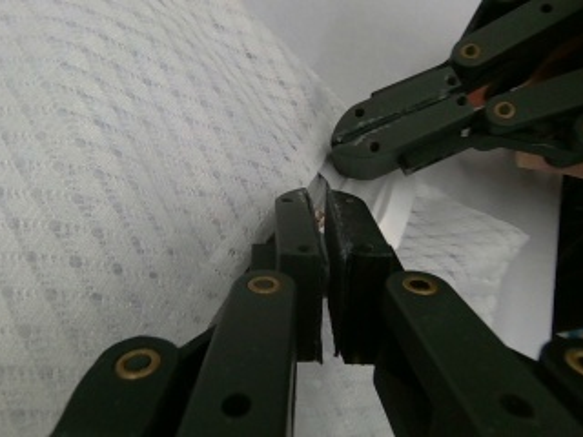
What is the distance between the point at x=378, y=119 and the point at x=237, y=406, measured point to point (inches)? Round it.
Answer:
Looks like 4 inches.
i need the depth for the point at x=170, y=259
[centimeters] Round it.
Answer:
10 centimeters or so.
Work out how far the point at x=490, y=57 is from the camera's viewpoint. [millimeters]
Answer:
The depth is 120 millimeters.
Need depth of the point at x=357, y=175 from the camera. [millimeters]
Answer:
It's roughly 137 millimeters from the lens.
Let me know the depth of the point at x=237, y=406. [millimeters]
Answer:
Roughly 50 millimeters.
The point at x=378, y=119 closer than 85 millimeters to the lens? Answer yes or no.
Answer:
No
